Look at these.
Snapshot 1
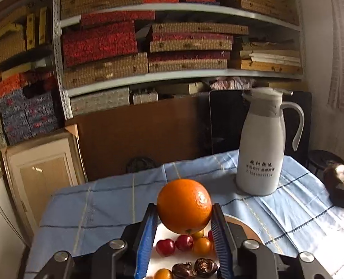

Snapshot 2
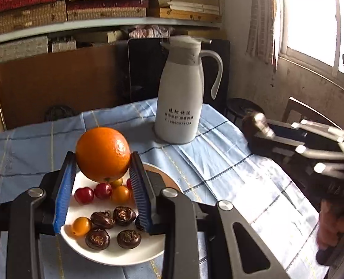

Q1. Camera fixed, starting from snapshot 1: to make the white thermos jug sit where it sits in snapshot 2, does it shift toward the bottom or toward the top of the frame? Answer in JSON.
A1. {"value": "toward the top"}

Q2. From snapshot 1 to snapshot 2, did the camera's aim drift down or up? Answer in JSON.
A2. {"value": "down"}

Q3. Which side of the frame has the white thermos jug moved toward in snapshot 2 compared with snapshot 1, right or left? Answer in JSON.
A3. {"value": "left"}

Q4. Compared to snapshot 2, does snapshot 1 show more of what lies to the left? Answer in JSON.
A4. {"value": "yes"}

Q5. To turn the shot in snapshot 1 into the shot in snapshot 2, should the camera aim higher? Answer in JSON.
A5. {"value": "no"}

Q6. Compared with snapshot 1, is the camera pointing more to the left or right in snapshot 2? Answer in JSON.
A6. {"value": "right"}

